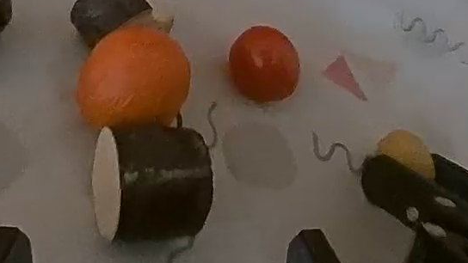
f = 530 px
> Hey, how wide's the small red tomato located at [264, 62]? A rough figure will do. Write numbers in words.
three centimetres
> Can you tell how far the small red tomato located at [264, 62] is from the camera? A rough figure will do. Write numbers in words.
twenty centimetres
